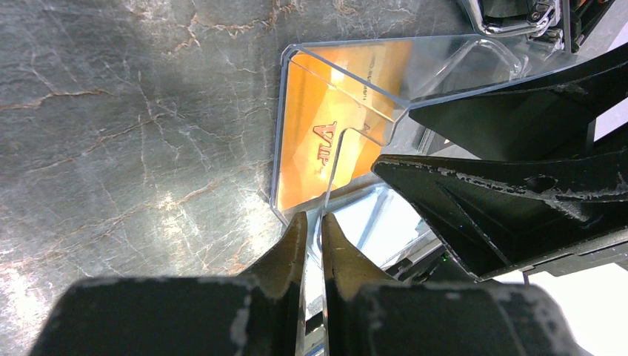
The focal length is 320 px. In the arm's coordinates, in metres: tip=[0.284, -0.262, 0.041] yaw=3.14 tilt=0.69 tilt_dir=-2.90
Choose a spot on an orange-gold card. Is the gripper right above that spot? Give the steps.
Orange-gold card: pixel (332, 104)
Where the gripper would land: (273, 179)
Offset right in the image ≈ 0.036 m
Offset up in the image ≈ 0.034 m
Image right, in the arm's axes = (cos(yaw), sin(yaw)) = (cos(3.14), sin(3.14)) = (-1.000, 0.002)
Image up, in the arm's axes = (-sin(yaw), cos(yaw)) = (-0.002, -1.000)
Move = offset right · image right + offset up · image up = 0.036 · (-1.000, 0.002) + 0.034 · (-0.002, -1.000) = (-0.036, -0.034) m
Target = tip + move = (0.284, -0.262) + (-0.036, -0.034) = (0.248, -0.296) m
Length of the move = √((-0.036)² + (-0.034)²) = 0.050 m
Lined up (within 0.02 m)? 0.050 ≥ 0.02, so no
